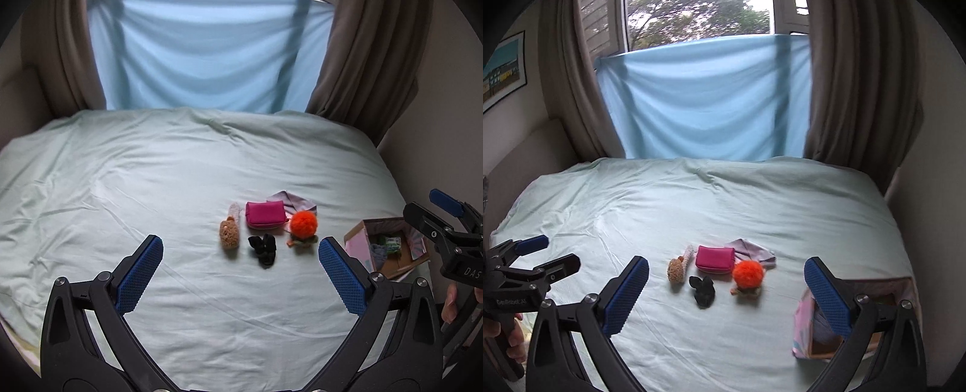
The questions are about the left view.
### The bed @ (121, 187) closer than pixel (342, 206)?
Yes.

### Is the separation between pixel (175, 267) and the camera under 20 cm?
No.

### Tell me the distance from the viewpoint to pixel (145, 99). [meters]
Roughly 0.815 m.

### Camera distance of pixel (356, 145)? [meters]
That's 0.702 m.

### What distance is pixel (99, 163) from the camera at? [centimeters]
Depth: 47.8 cm.

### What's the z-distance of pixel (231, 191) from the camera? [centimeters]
Somewhere near 49.7 cm.

